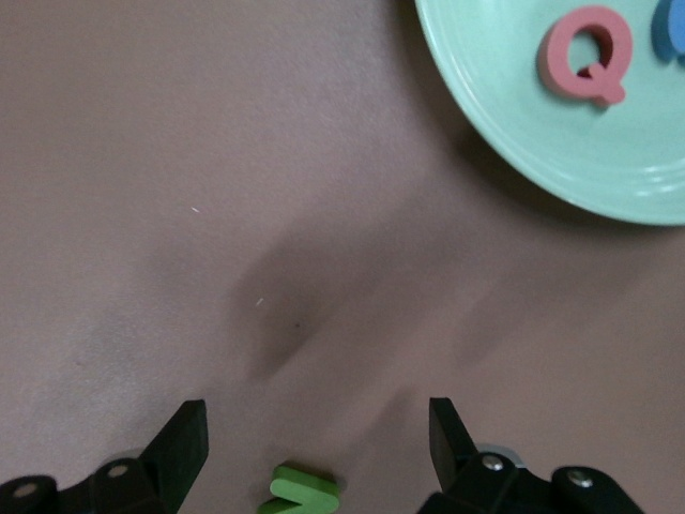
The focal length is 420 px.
1. So how far is pixel (290, 324) from pixel (645, 256)?
[A] 662 mm [B] 158 mm [C] 323 mm
B
2. Need depth of pixel (127, 161) from the camera.
[A] 79 mm [B] 343 mm [C] 165 mm
C
3. How far away does pixel (201, 181) sit from the point where this was shot?
[A] 584 mm [B] 312 mm [C] 167 mm [D] 89 mm
C
4. Please tell me the depth of pixel (147, 374) as seen from the camera.
[A] 286 mm [B] 178 mm [C] 69 mm [D] 111 mm
B
